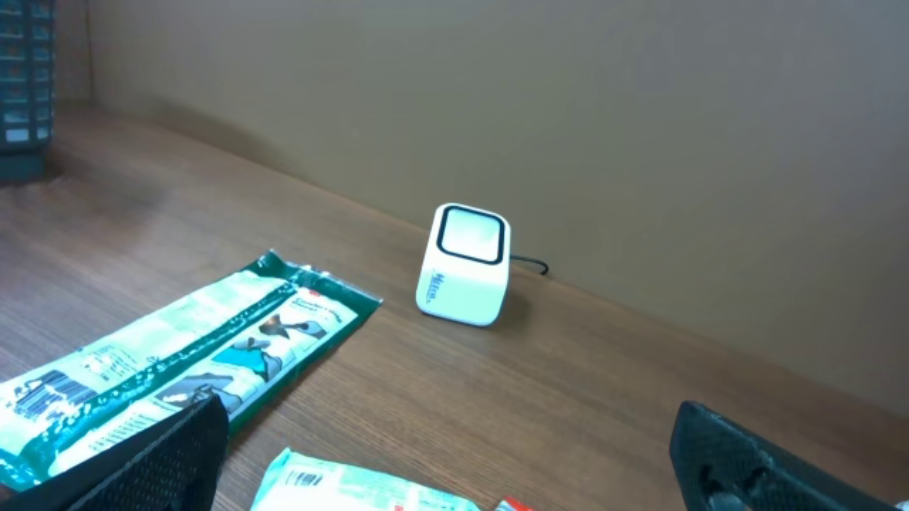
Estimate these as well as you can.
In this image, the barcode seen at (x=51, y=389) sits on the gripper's left.
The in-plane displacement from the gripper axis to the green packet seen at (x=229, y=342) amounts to 170 mm left and 136 mm down.
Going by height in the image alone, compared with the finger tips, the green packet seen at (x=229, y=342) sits higher.
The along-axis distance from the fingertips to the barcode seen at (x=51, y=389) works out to 140 mm.
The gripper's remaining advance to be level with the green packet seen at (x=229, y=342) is 218 mm.
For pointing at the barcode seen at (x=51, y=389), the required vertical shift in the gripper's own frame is down.
